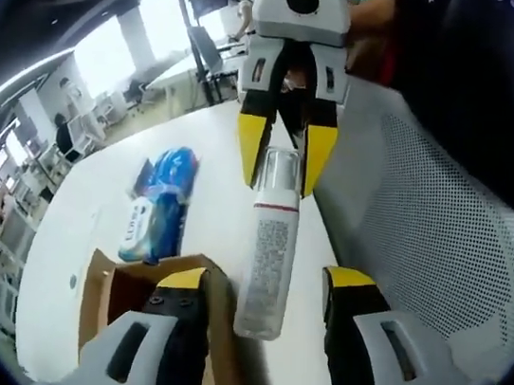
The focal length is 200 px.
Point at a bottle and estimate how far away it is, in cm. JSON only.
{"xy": [264, 290], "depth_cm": 9.5}
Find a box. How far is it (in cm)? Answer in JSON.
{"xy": [118, 289], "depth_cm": 19.8}
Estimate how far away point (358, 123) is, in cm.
26.2
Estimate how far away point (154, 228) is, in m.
0.294
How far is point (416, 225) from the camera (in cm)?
16.6
